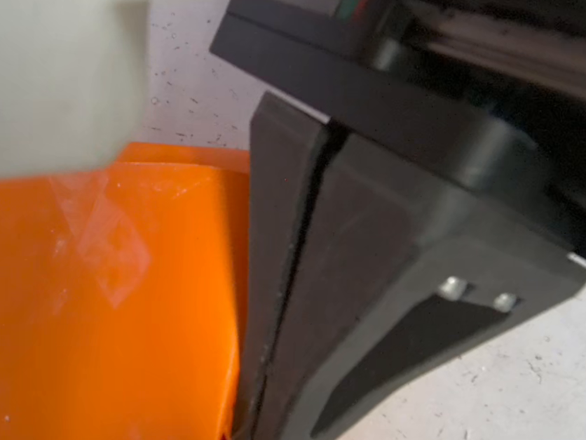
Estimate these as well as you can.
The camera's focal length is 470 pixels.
1. How far into the scene is the point at (409, 401), counting from the camera?
19.3 centimetres.
2. How far into the scene is the point at (221, 420), counting from the camera?
11.0 centimetres.
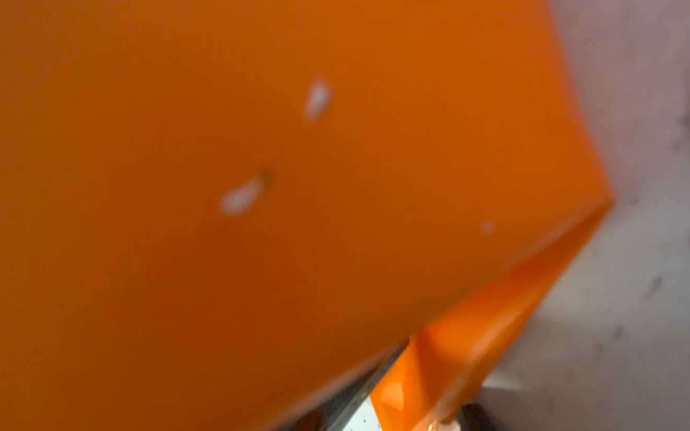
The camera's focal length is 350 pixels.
3. How far into the scene is the point at (619, 7), counting from the camera?
4.0 centimetres.
4. How far into the scene is the point at (494, 425), counting from the camera?
8.4 centimetres.
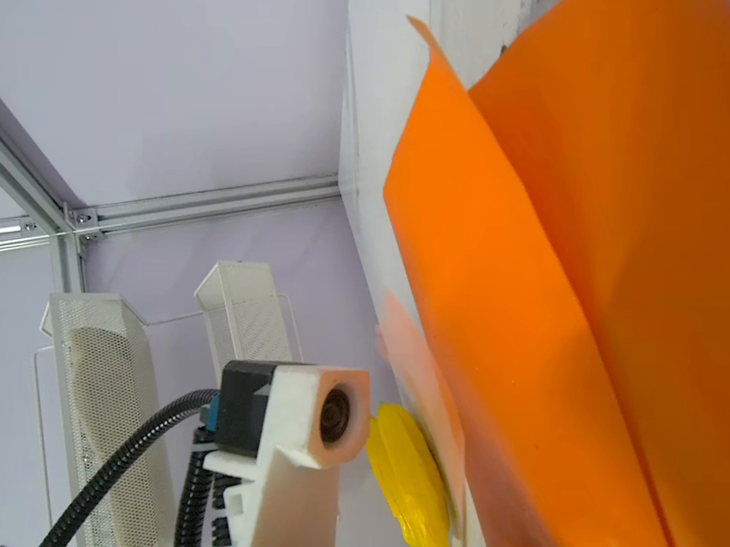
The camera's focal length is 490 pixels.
5. How far into the scene is the point at (536, 329), counting from the camera?
11.7 centimetres.
6. How far into the scene is the point at (466, 162), counting from the camera?
13.0 centimetres.
